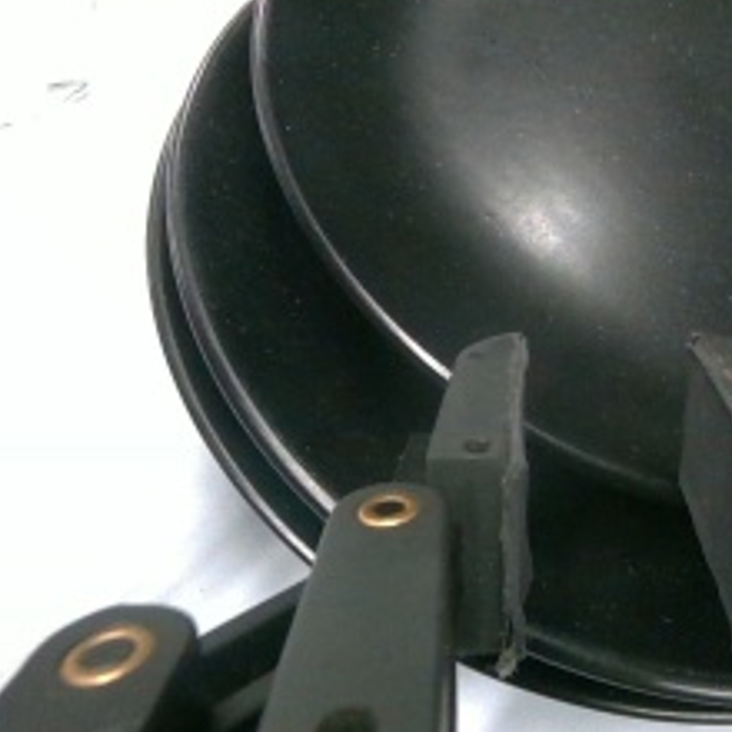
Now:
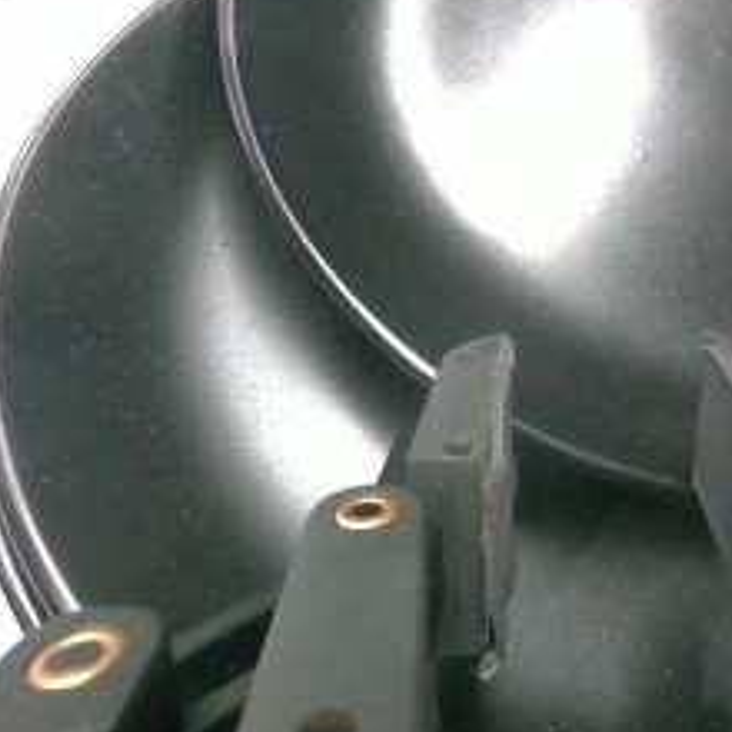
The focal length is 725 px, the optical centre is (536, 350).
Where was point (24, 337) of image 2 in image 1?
[204, 216]
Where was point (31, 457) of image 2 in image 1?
[216, 304]
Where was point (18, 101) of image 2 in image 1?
[163, 48]
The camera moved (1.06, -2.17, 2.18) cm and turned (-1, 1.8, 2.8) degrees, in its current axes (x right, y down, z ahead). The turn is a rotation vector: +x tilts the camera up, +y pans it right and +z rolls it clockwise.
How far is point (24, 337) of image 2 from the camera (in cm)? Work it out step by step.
Match in image 1: (204, 216)
Lens distortion: small
With the camera's turn undone = (204, 216) rotated by (1, -1.8, -2.8) degrees = (168, 218)
Parallax in x = 168 - 24 = 144 px
Pixels from centre = 168 - 536 = -368 px
Depth = (focal length * move right - pixels from centre * move ahead) / parallax = (725 * 1.06 - (-368) * 2.18) / 144 = (768.5 - (-802.24)) / 144 = 1570.74 / 144 = 10.9 cm
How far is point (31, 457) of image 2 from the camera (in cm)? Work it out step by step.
Match in image 1: (216, 304)
Lens distortion: small
With the camera's turn undone = (216, 304) rotated by (1, -1.8, -2.8) degrees = (186, 307)
Parallax in x = 186 - 31 = 155 px
Pixels from centre = 186 - 536 = -350 px
Depth = (focal length * move right - pixels from centre * move ahead) / parallax = (725 * 1.06 - (-350) * 2.18) / 155 = (768.5 - (-763)) / 155 = 1531.5 / 155 = 9.9 cm
